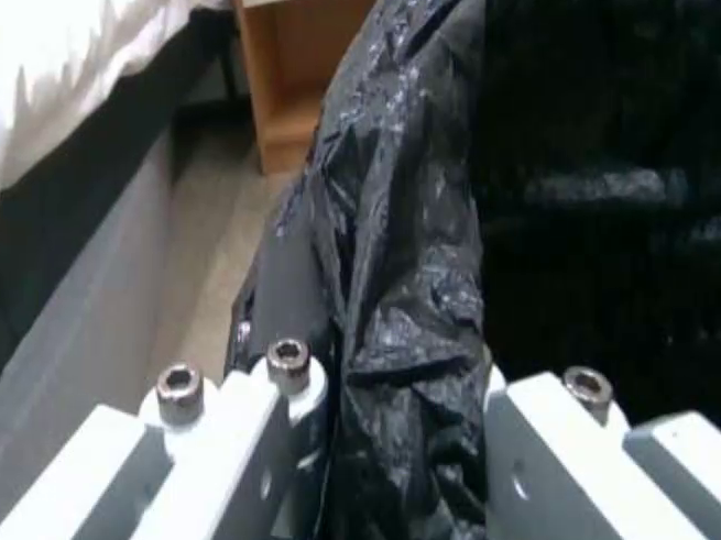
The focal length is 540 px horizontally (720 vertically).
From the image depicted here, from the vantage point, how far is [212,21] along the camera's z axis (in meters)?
1.059

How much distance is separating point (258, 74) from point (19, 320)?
0.696 metres

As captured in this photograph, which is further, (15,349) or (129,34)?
(129,34)

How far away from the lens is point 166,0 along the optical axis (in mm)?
699

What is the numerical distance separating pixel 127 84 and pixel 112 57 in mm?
127

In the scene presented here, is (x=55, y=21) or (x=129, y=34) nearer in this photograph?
(x=55, y=21)

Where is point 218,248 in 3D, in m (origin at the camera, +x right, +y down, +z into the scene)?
(-0.259, -0.030, 0.944)

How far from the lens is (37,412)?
16.99 inches

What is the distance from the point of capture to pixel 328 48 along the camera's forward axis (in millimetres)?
1276

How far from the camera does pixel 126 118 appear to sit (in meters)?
0.664

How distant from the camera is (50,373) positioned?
0.450 metres

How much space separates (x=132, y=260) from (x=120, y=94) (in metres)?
0.162

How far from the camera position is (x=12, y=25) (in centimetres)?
37.4

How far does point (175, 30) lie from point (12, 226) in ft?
1.212

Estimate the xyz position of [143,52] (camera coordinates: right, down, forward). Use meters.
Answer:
(-0.267, -0.201, 0.623)

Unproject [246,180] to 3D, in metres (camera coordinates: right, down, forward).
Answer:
(-0.247, -0.143, 1.118)

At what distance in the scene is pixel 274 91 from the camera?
3.896 ft

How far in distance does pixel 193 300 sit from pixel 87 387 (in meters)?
0.335

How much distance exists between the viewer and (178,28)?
737mm

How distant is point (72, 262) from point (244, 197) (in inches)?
21.52
